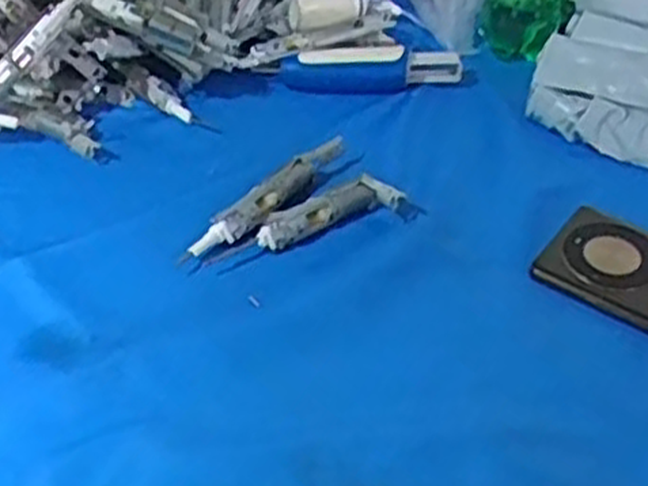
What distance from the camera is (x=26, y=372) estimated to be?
1.520 ft

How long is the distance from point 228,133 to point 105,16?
0.116 meters

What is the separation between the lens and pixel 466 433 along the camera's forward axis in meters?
0.441

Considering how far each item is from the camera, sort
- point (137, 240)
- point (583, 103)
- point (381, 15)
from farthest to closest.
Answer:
point (381, 15) > point (583, 103) > point (137, 240)

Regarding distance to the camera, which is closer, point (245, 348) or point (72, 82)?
point (245, 348)

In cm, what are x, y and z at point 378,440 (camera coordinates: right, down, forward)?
(2.7, 9.8, 43.8)

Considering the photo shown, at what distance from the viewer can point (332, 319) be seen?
1.614 ft

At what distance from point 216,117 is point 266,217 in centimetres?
12.9

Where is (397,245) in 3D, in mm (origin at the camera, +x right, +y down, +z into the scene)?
(44, 1, 535)

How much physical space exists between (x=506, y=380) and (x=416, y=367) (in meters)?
0.047

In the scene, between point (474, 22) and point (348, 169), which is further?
point (474, 22)

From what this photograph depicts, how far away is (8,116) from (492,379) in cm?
37.0

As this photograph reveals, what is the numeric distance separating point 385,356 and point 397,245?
0.085 m

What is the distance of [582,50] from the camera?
0.617 metres

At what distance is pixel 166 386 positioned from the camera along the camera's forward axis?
0.455m

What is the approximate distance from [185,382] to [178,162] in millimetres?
197

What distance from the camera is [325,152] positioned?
58.0 centimetres

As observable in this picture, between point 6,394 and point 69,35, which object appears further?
point 69,35

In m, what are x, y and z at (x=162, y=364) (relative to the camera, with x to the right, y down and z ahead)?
(-0.085, 0.064, 0.466)

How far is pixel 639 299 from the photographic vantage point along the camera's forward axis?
49.1cm

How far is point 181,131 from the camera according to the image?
24.71 inches

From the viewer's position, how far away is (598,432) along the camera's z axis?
1.443 ft

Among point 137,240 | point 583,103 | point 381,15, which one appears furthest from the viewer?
point 381,15
